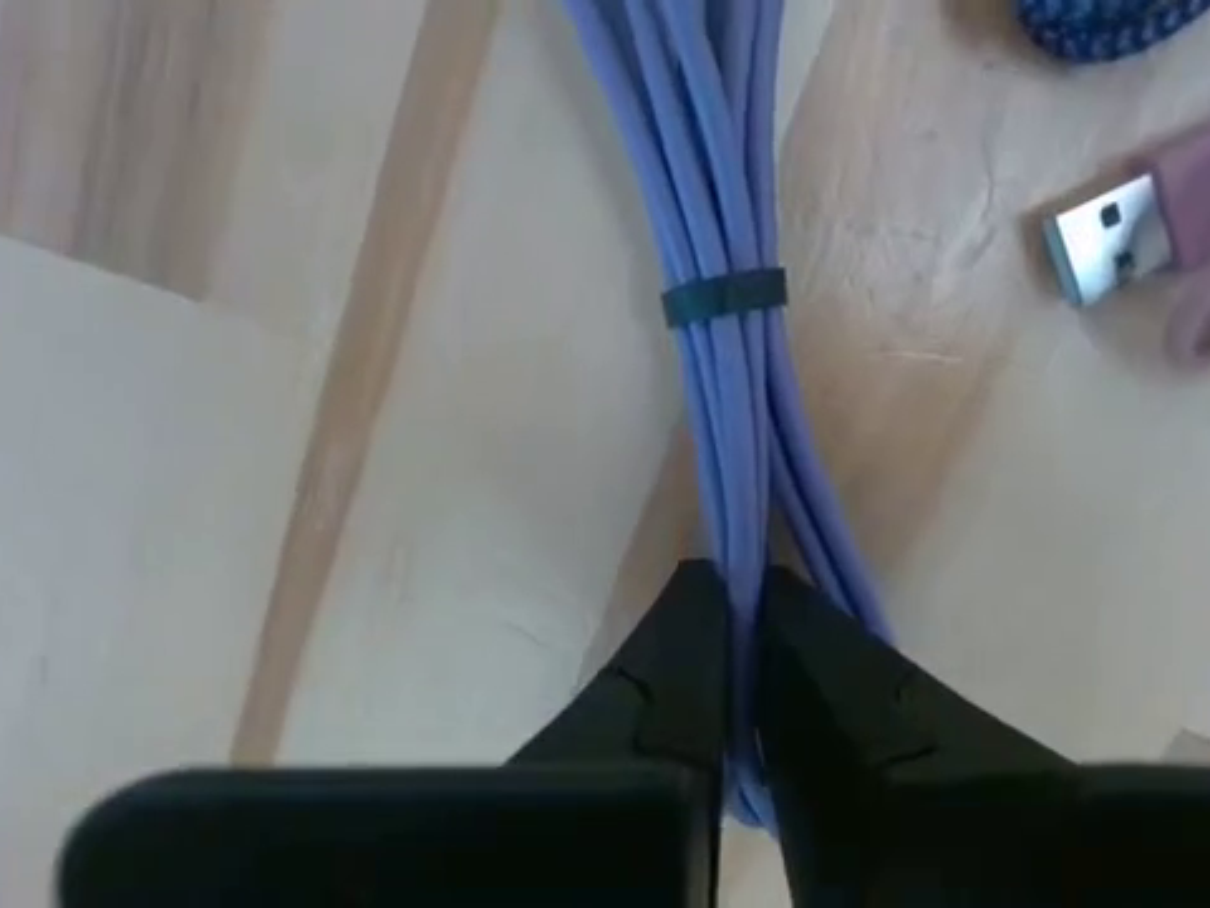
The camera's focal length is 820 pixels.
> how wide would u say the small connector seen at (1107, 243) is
My estimate is 1.4 centimetres.
